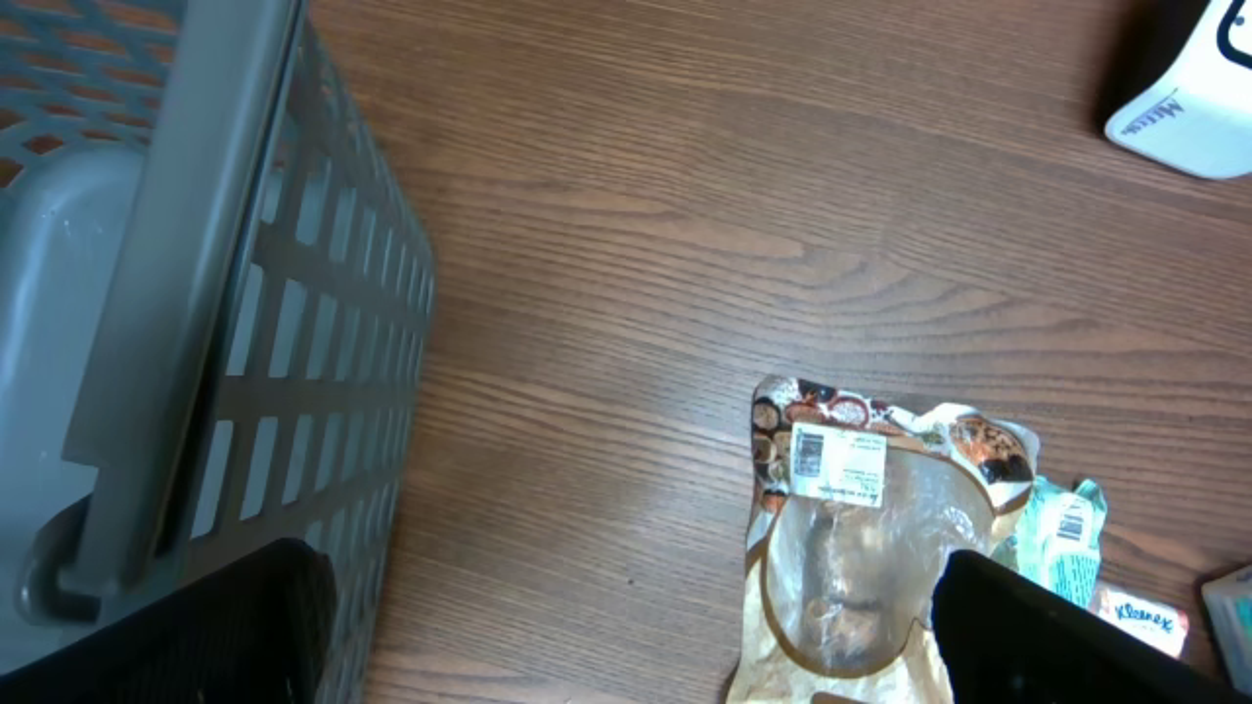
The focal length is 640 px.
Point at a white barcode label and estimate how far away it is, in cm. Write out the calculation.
Pixel: (836, 456)
Opposite edges: (790, 457), (883, 472)
Size in pixels = √((883 − 790)² + (472 − 457)²) = 94 px
Actual size ≈ 4.8 cm
Distance from the camera = focal length × actual size / size in pixels = 640 × 4.8 / 94 = 32.7 cm
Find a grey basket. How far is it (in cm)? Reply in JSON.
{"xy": [220, 263], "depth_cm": 10.6}
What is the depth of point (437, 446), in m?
0.372
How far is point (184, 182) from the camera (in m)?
0.104
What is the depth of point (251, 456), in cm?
14.8
